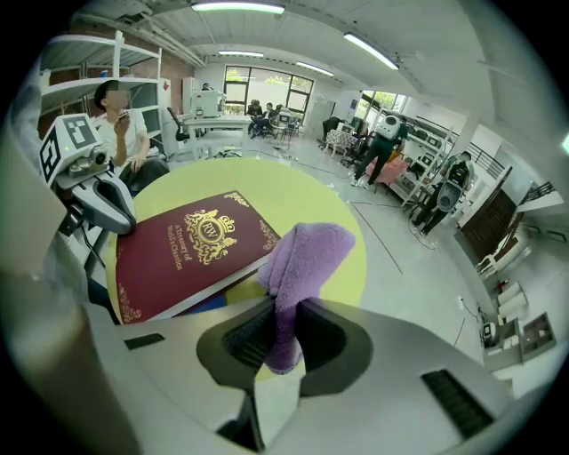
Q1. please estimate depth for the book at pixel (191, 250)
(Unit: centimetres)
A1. Somewhere near 15.2 centimetres.

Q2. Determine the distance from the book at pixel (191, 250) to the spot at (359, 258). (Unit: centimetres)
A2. roughly 30.9 centimetres

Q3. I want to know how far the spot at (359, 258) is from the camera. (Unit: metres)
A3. It's 0.269 metres away.

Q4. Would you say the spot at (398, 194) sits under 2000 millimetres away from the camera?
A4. no

